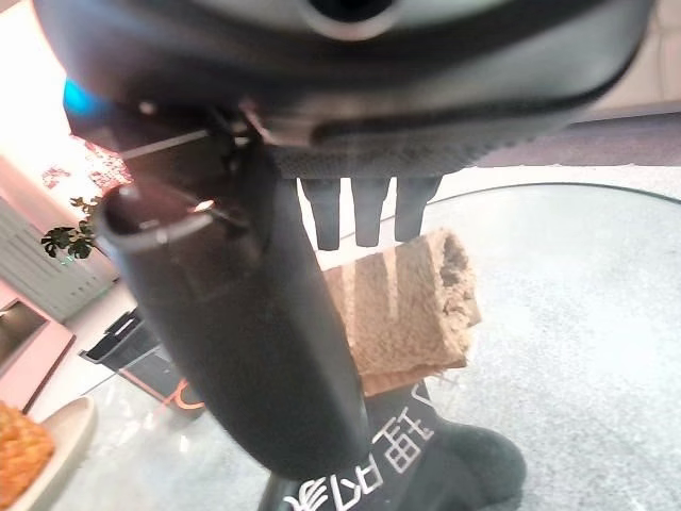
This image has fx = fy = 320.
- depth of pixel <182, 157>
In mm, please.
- 54 mm
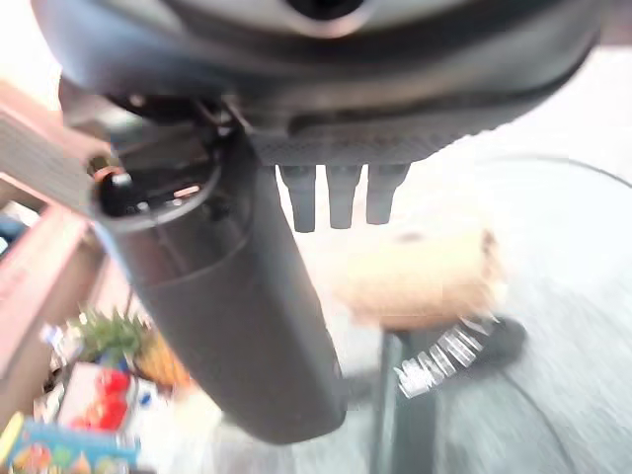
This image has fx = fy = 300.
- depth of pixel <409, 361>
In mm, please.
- 331 mm
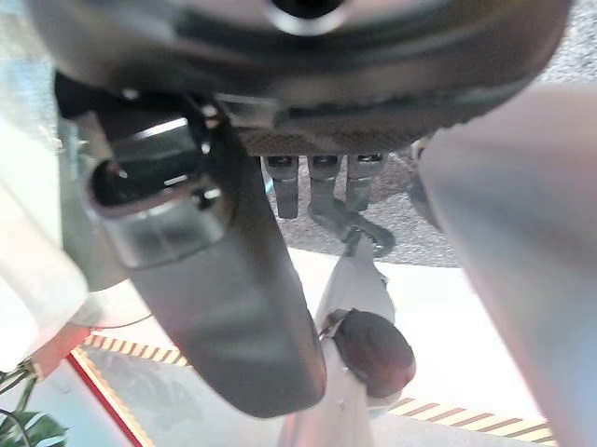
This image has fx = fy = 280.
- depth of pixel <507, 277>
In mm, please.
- 147 mm
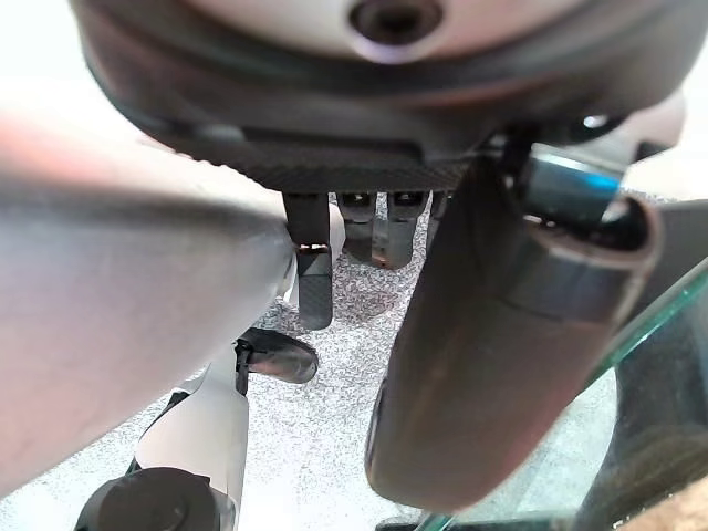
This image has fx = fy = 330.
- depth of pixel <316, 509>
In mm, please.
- 661 mm
